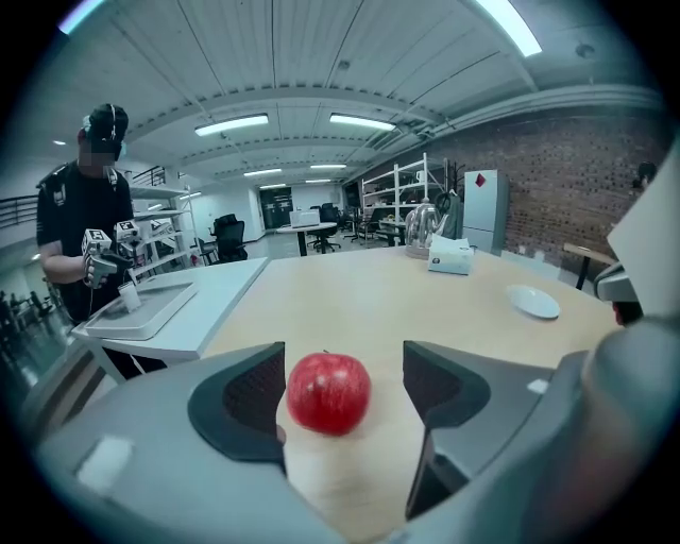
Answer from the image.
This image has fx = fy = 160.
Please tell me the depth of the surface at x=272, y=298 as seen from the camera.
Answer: 1.3 feet
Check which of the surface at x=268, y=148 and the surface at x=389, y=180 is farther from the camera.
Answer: the surface at x=389, y=180
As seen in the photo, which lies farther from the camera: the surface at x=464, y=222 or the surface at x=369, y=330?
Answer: the surface at x=464, y=222
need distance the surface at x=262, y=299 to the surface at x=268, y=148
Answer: 14.3 feet
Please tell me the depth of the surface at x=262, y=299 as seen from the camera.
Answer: 1.3 feet
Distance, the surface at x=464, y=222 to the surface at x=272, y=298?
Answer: 9.2 feet
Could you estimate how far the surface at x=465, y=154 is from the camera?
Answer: 7.1 feet
